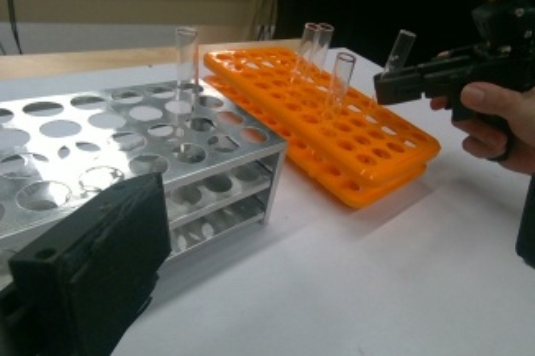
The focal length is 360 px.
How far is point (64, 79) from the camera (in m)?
0.365
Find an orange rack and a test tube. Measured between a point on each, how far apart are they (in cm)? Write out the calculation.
Orange rack: pixel (361, 150), depth: about 30.0 cm
Test tube: pixel (186, 33), depth: about 23.5 cm
Difference across the image: about 14.5 cm
Depth difference = 30.0 - 23.5 = 6.5 cm
Total distance = sqrt(difference across the image^2 + depth difference^2) = sqrt(14.5^2 + 6.5^2) = 15.9 cm
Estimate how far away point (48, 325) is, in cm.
5.7
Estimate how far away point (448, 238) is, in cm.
31.3
